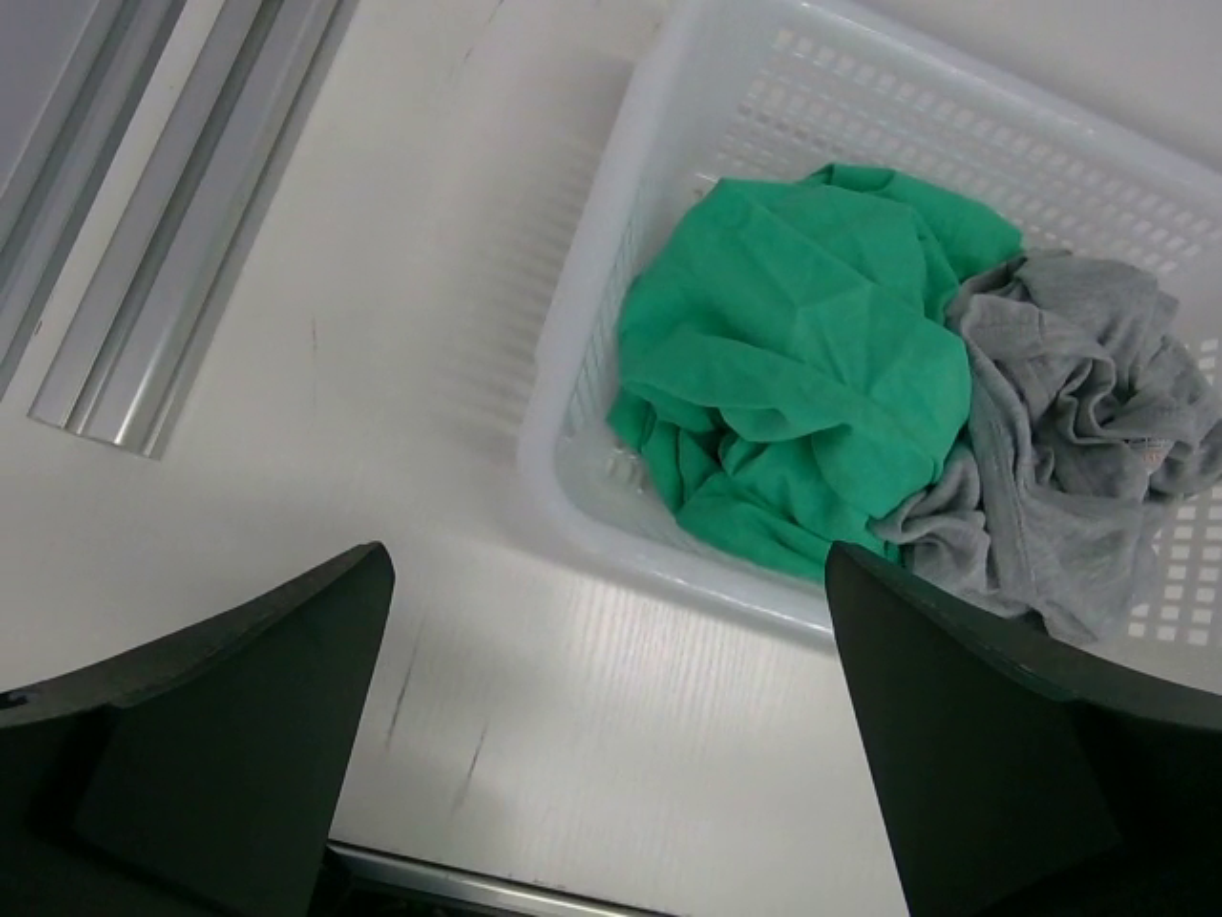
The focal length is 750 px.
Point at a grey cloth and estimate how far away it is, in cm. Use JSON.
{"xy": [1096, 415], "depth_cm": 33.5}
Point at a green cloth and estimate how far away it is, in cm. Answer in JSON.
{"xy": [795, 396], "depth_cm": 28.1}
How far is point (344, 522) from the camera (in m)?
0.354
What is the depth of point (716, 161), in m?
0.401
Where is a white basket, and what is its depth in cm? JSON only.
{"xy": [760, 86], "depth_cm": 35.9}
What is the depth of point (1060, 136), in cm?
34.8
